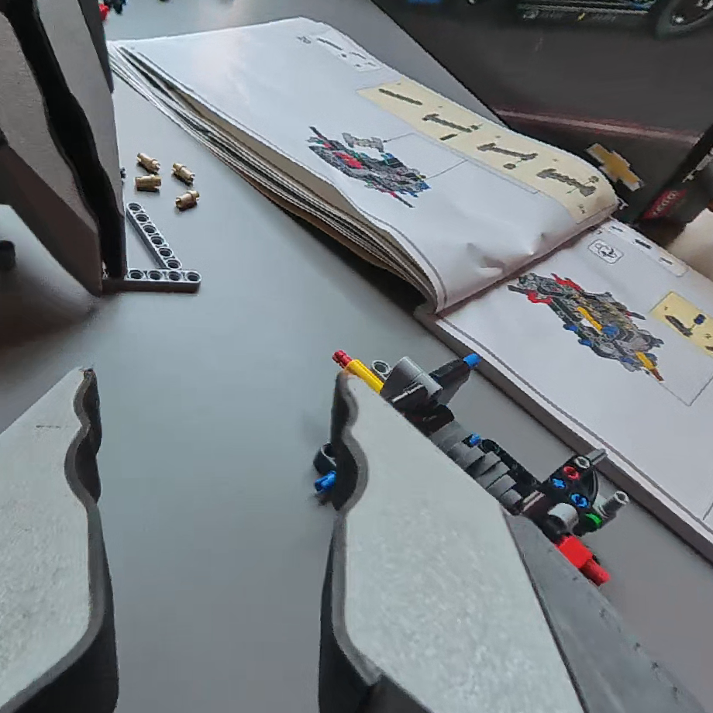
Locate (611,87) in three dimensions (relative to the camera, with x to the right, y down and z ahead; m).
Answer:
(0.142, -0.154, 0.437)

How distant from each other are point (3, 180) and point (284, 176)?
6.25 inches

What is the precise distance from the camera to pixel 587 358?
1.047ft

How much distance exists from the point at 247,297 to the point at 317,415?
66 millimetres

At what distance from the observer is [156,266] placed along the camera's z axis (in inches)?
10.33

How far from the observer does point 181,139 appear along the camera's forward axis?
33.7cm

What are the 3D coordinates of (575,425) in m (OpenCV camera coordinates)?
(0.086, 0.030, 0.282)

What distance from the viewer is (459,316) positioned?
308 millimetres

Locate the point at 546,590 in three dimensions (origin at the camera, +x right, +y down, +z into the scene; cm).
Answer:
(2.4, 3.0, 8.4)

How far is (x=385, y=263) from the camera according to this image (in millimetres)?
303

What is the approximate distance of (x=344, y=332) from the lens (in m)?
0.278

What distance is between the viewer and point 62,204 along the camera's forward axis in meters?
0.203

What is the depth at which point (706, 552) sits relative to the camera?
0.264m

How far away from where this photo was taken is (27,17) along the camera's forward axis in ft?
0.654
